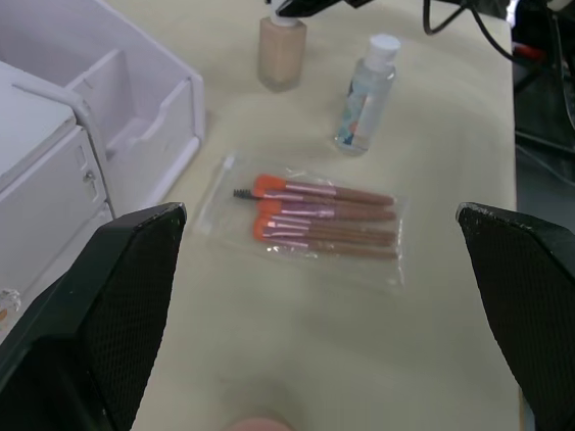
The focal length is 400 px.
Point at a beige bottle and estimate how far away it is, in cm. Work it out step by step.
Location: (281, 33)
Edge pixels: (261, 28), (306, 30)
Size in pixels = √((306 − 261)² + (30 − 28)²) = 45 px
Real size ≈ 4.1 cm
Distance = focal length × real size ÷ size in pixels = 400 × 4.1 ÷ 45 = 36.4 cm
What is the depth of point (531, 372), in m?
0.072
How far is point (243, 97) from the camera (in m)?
0.407
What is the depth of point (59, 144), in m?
0.170
